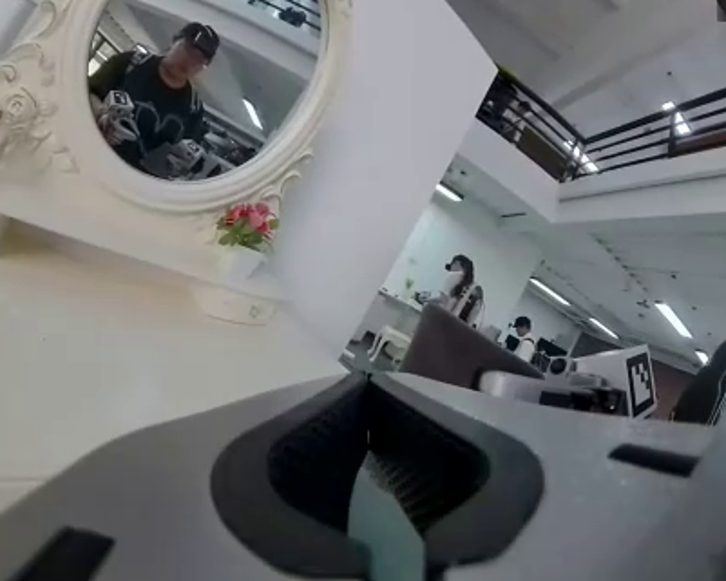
Q: Next: the spot at column 522, row 366 or the spot at column 536, row 286, which is closer to the camera?
A: spot at column 522, row 366
Q: Please report the distance between the lens and the spot at column 511, row 257. [centimetres] Number only.
A: 400.1
Q: Can you tell if the spot at column 525, row 125 is more than 600 centimetres away from the camera?
A: nope
